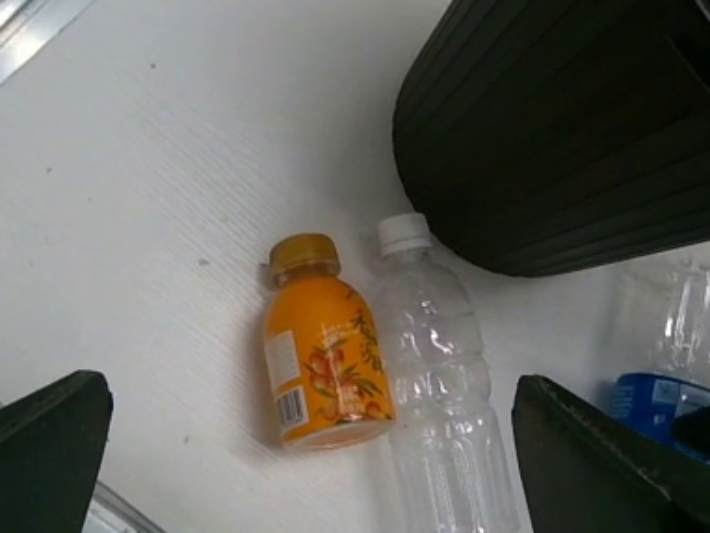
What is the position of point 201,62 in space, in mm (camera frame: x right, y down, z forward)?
(-96, -127, 459)

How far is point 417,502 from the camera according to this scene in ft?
1.359

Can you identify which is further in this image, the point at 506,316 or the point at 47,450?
the point at 506,316

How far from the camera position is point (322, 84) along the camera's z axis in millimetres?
479

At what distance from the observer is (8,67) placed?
0.431 meters

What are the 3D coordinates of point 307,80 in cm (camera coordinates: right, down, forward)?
(-3.1, -11.9, 47.7)

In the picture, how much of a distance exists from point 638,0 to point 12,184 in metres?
0.334

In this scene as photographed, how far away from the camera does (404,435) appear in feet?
1.369

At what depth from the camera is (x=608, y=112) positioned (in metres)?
0.286

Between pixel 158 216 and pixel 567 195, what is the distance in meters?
0.232

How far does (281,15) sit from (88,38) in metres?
0.122

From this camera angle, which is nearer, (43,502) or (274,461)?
(43,502)

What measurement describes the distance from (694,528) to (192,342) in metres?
0.370

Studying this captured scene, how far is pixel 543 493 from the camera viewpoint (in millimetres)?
128

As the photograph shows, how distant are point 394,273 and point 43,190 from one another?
0.211m

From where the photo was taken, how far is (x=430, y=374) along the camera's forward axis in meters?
0.427

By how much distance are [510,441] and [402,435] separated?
0.286 ft

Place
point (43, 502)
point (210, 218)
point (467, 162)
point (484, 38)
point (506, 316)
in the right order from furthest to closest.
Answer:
point (506, 316) > point (210, 218) > point (467, 162) > point (484, 38) > point (43, 502)

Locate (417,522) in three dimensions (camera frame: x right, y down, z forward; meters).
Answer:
(0.036, 0.148, 0.414)

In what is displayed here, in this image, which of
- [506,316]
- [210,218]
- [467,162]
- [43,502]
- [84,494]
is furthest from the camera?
[506,316]

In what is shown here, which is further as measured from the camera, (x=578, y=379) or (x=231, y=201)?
(x=578, y=379)

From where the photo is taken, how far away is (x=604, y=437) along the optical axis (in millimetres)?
105

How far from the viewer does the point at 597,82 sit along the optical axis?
0.282 meters
